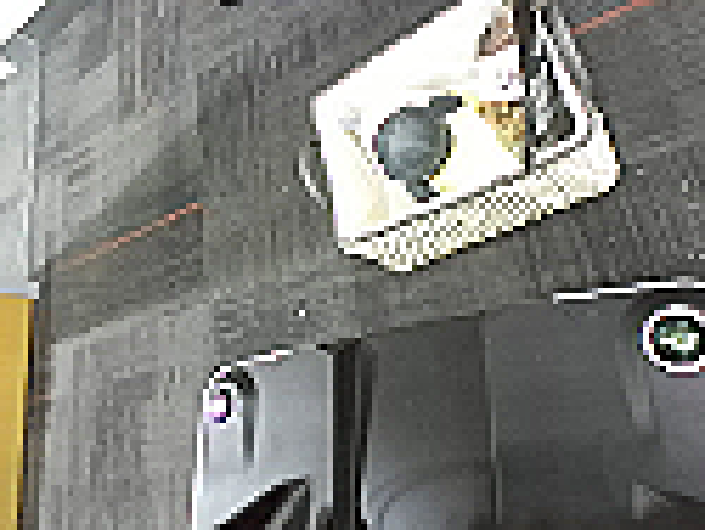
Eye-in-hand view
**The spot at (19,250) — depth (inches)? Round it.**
67 in.

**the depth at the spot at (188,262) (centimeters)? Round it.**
121 cm.

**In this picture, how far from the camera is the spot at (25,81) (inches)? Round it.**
75 in.

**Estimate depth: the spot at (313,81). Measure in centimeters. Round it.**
109 cm.

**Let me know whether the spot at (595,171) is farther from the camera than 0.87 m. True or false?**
False.

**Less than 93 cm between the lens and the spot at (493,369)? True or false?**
True.

